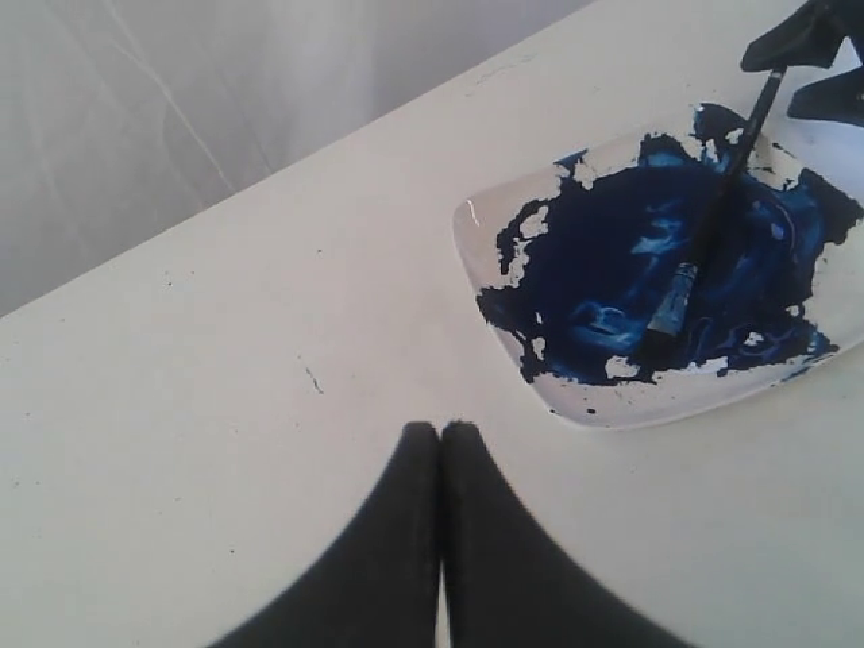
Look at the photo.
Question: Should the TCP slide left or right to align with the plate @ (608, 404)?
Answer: Right.

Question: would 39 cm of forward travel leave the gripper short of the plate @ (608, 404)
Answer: No.

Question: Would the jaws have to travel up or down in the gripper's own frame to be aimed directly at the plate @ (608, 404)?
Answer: Down.

